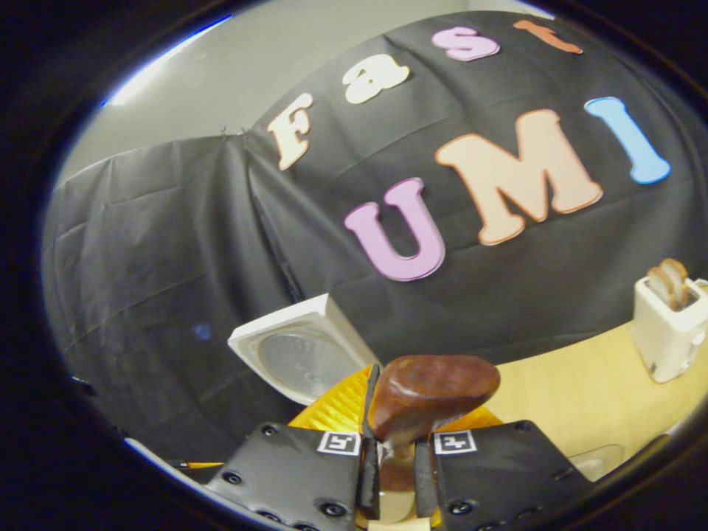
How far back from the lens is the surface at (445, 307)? Measured from the camera, the surface at (445, 307) is 64.3 cm away.
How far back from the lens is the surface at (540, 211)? Measured from the camera, the surface at (540, 211) is 41.4 cm away.
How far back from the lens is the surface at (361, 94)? Measured from the camera, the surface at (361, 94) is 58.0 cm away.
